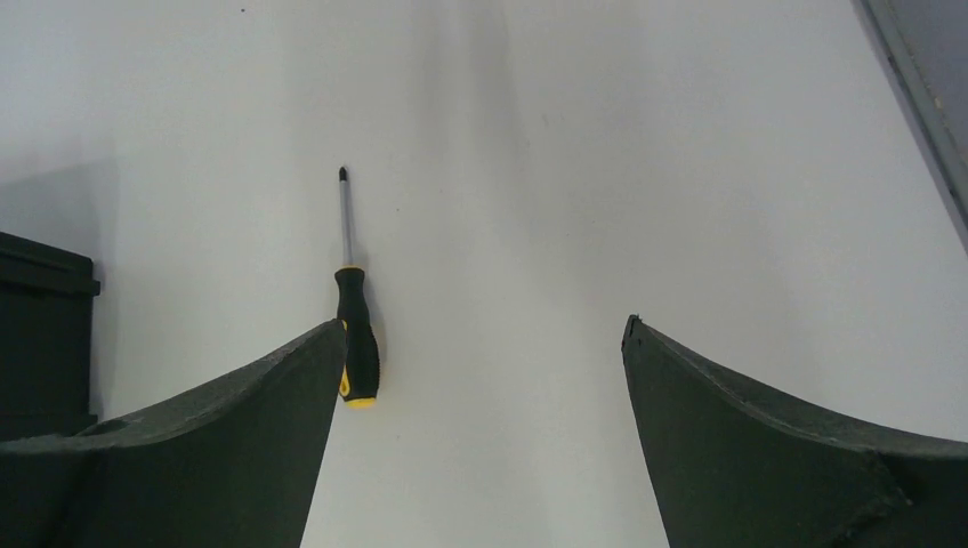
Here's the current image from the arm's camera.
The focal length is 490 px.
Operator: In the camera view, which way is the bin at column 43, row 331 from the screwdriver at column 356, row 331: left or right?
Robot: left
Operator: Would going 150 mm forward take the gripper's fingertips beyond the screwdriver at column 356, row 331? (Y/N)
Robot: Y
